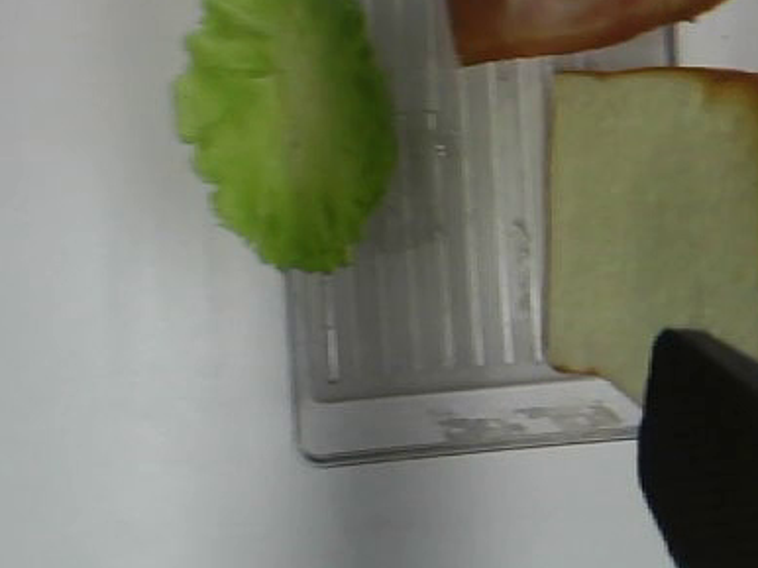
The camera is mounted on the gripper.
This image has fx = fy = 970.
[INFO] gripper advance needed to reach the lettuce: 19 centimetres
